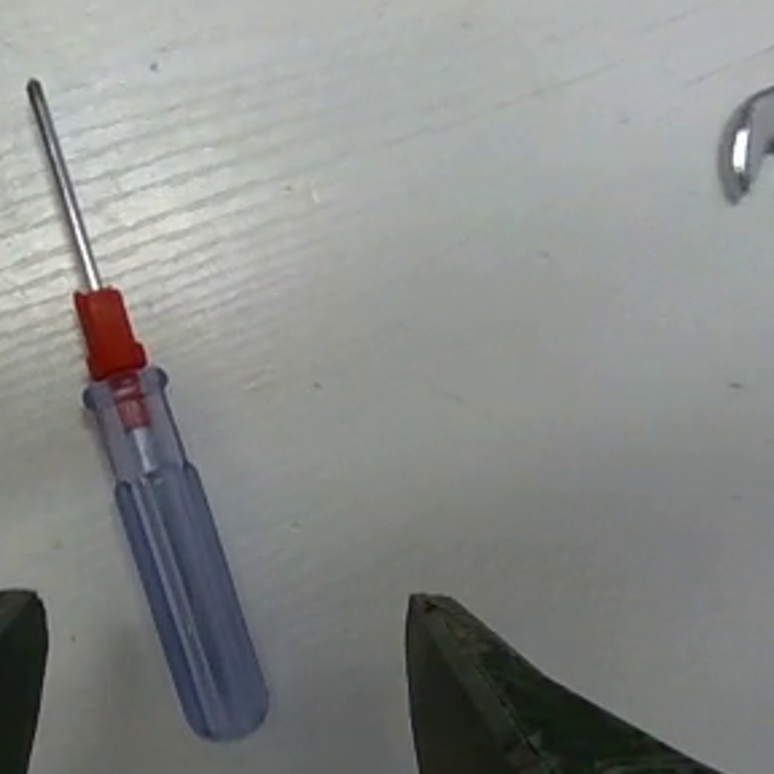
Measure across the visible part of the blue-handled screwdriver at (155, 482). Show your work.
Real size: about 12.9 cm
Edges: (29, 85), (237, 738)
Size in pixels = sqrt((237 - 29)^2 + (738 - 85)^2) = 685 px
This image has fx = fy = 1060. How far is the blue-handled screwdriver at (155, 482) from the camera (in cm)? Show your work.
Distance from the camera = focal length * real size / size in pixels = 1060 * 12.9 / 685 = 20.0 cm
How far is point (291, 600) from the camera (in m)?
0.206
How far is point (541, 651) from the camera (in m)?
0.214
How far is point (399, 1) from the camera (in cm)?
21.4
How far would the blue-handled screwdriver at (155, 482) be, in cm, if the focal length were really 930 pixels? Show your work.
Distance from the camera = focal length * real size / size in pixels = 930 * 12.9 / 685 = 17.5 cm
